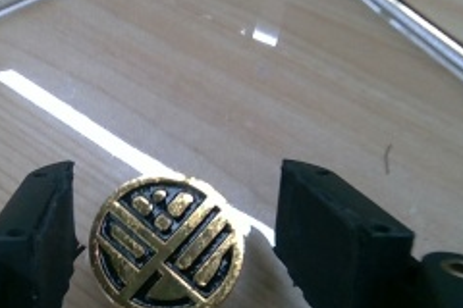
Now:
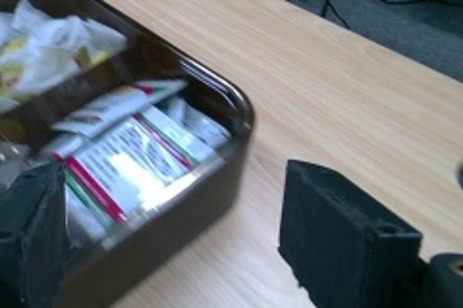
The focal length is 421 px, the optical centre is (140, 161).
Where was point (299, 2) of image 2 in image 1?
out of view
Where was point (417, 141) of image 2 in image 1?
out of view
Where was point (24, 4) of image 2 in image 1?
out of view
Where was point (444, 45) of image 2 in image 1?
out of view
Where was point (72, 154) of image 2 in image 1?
out of view
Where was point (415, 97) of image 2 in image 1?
out of view
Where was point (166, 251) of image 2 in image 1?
out of view
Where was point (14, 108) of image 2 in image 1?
out of view
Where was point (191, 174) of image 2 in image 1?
out of view
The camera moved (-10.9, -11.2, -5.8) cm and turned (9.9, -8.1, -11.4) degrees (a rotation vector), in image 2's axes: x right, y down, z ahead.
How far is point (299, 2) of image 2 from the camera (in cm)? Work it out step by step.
In image 1: out of view, so can't triangulate
Depth by eye ≈ 164.3 cm
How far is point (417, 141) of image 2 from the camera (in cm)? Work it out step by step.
In image 1: out of view, so can't triangulate
Depth by eye ≈ 30.5 cm
